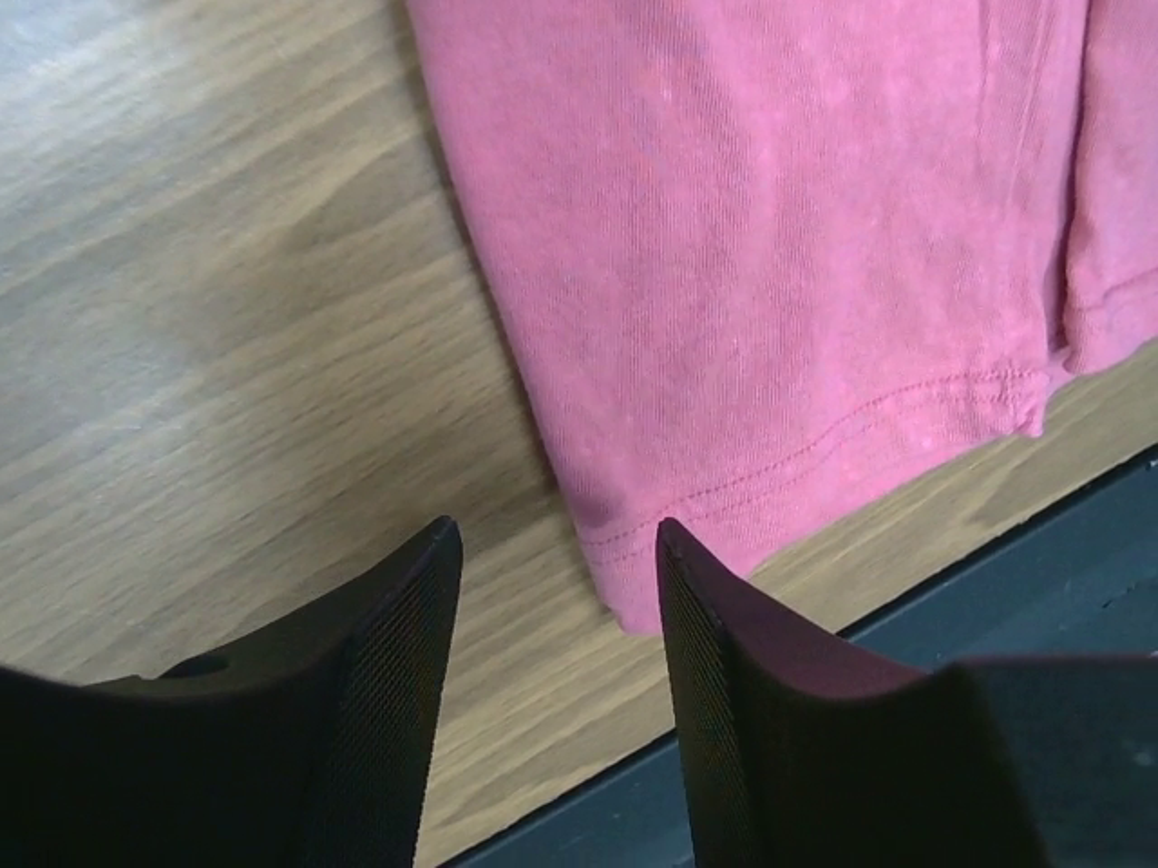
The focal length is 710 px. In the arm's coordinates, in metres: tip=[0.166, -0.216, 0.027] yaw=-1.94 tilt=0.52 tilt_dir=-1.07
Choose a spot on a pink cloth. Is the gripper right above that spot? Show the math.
Pink cloth: at (806, 248)
Spot straight below the gripper: (530, 492)
Offset right in the image ~ 0.065 m
Offset up in the image ~ 0.050 m
Image right, in the arm's axes = (cos(yaw), sin(yaw)) = (cos(-1.94), sin(-1.94)) = (-0.361, -0.933)
Image up, in the arm's axes = (-sin(yaw), cos(yaw)) = (0.933, -0.361)
Move = offset right * image right + offset up * image up = 0.065 * (-0.361, -0.933) + 0.050 * (0.933, -0.361) = (0.023, -0.079) m
Target = tip + move = (0.166, -0.216) + (0.023, -0.079) = (0.189, -0.295) m
Length of the move = sqrt(0.023**2 + (-0.079)**2) = 0.082 m
Lined up (within 0.02 m)? 0.082 >= 0.02, so no
